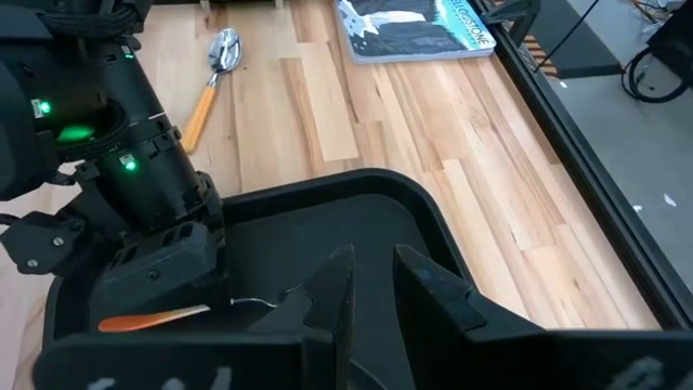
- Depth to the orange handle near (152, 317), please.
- Roughly 27.0 cm.
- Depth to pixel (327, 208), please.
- Roughly 37.1 cm.
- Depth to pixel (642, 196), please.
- Roughly 149.0 cm.
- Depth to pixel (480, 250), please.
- Roughly 36.6 cm.
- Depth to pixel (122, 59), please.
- Roughly 20.8 cm.
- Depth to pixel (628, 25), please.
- Roughly 212.0 cm.
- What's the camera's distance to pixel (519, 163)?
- It's about 42.9 cm away.
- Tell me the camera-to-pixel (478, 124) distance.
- It's 45.3 cm away.
